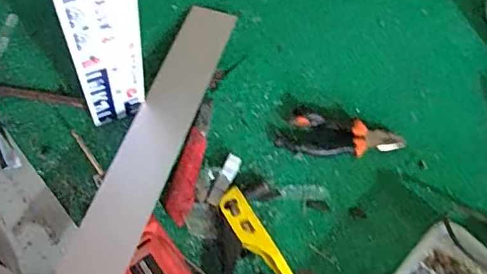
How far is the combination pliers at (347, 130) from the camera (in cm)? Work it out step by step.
Edge pixels: (277, 129), (397, 150)
Actual span across the view ≈ 17.7 cm
Span in the image = √((397 − 277)² + (150 − 129)²) = 122 px
Focal length ≈ 500 px
Distance from the camera = focal length × actual span / span in the image = 500 × 17.7 / 122 = 72.5 cm
